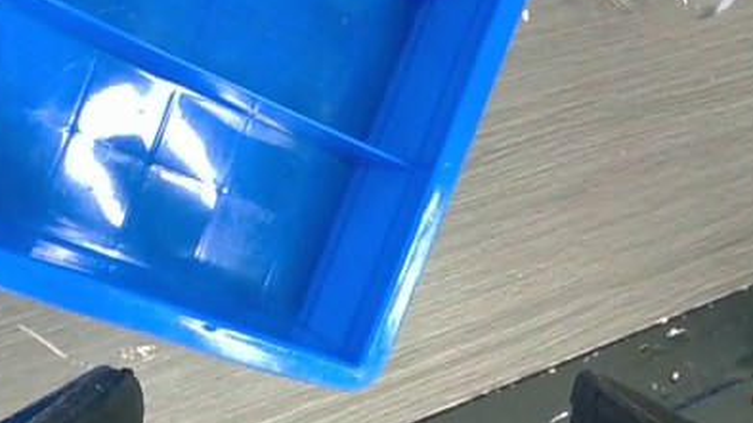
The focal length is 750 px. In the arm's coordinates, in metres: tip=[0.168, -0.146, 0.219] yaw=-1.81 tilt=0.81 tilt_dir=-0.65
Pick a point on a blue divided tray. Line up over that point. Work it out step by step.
Blue divided tray: at (153, 83)
Going straight down, the gripper lands at: (182, 267)
Error right in the picture ≈ -0.009 m
Error up in the picture ≈ 0.079 m
Picture right, in the arm's axes = (cos(yaw), sin(yaw)) = (cos(-1.81), sin(-1.81)) = (-0.237, -0.972)
Picture up, in the arm's axes = (-sin(yaw), cos(yaw)) = (0.972, -0.237)
Move = error right × picture right + error up × picture up = -0.009 × (-0.237, -0.972) + 0.079 × (0.972, -0.237) = (0.079, -0.010) m
Target = tip + move = (0.168, -0.146) + (0.079, -0.010) = (0.247, -0.156) m
Distance to move = √(0.079² + (-0.010)²) = 0.080 m
Lined up already (within 0.02 m)? 0.080 ≥ 0.02, so no
